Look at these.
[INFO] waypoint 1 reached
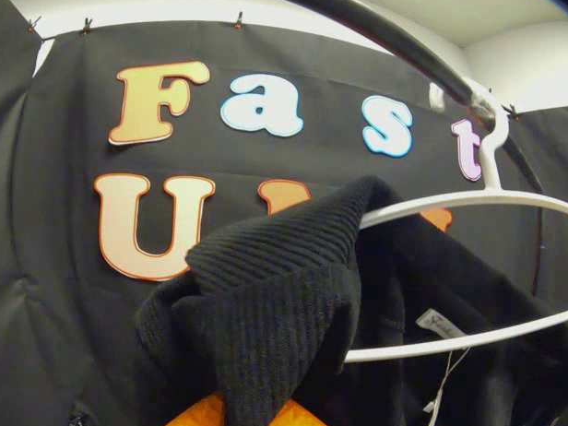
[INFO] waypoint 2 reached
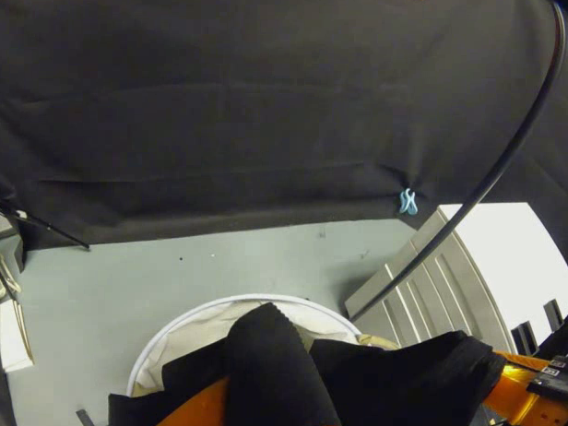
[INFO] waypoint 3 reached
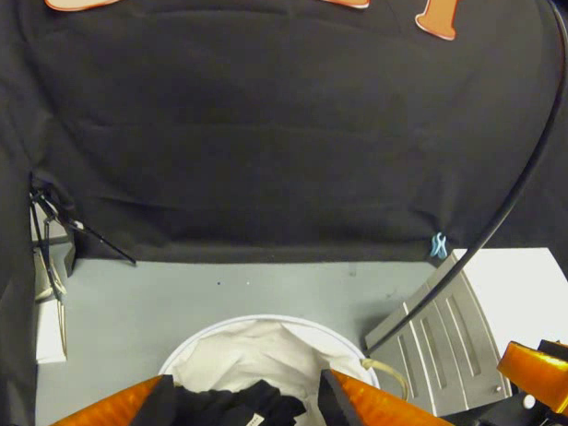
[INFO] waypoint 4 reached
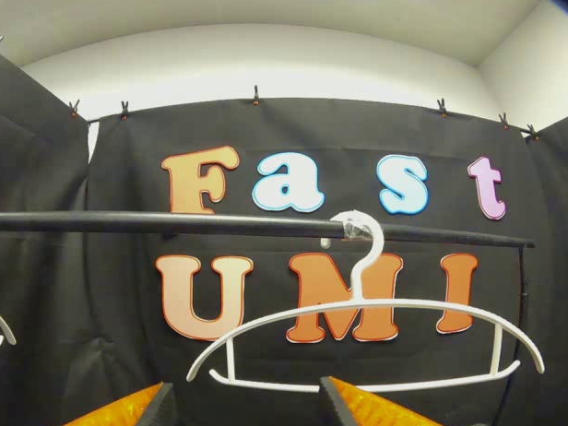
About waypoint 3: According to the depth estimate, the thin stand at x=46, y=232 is 80.9 cm from the camera.
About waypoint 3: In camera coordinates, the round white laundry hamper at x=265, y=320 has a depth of 52.6 cm.
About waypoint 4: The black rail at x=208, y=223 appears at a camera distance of 24.6 cm.
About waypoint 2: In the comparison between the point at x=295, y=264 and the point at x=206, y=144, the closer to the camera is the point at x=206, y=144.
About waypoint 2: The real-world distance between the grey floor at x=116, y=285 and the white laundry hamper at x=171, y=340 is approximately 62.0 cm.
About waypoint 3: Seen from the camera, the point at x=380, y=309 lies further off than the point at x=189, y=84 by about 41.8 cm.
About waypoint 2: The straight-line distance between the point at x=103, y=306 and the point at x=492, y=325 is 106.5 cm.
